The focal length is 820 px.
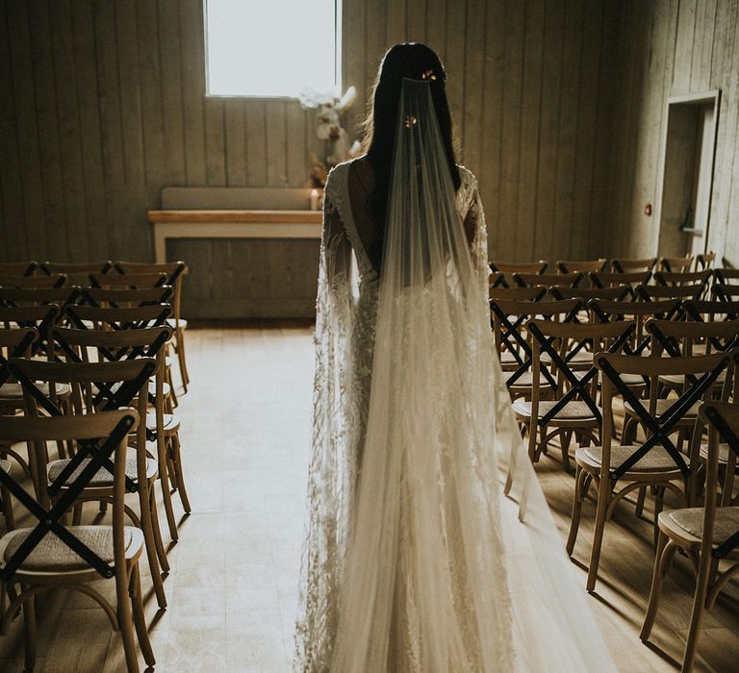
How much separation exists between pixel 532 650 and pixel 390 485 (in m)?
0.71

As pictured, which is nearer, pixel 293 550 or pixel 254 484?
pixel 293 550

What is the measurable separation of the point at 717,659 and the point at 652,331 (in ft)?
4.61

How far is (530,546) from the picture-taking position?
2564mm

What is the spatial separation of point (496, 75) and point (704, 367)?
293 inches

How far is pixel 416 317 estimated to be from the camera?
2.35m

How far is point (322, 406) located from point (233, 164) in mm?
7331

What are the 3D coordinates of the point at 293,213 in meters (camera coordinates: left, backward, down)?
(0.81, -8.85, -1.32)

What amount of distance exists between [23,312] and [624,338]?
297 centimetres

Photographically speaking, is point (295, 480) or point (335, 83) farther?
point (335, 83)

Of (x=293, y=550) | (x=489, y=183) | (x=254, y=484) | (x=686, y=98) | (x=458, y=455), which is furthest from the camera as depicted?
(x=489, y=183)

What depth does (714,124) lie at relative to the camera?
25.6ft

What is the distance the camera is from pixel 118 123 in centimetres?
916

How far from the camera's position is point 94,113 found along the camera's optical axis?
9109 mm

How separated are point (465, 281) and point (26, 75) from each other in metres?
8.10

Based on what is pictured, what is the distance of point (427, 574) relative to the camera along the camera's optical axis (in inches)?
91.7

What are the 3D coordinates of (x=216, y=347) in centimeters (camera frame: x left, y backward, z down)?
(148, -792, 11)

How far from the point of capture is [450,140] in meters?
2.41

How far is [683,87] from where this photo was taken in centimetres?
833

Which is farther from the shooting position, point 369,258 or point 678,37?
point 678,37

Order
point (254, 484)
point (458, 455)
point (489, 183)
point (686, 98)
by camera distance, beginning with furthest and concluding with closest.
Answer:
point (489, 183) > point (686, 98) > point (254, 484) > point (458, 455)

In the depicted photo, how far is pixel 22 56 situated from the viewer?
8883mm

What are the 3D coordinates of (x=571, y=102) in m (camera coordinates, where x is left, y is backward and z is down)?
(-2.43, -9.91, -2.82)
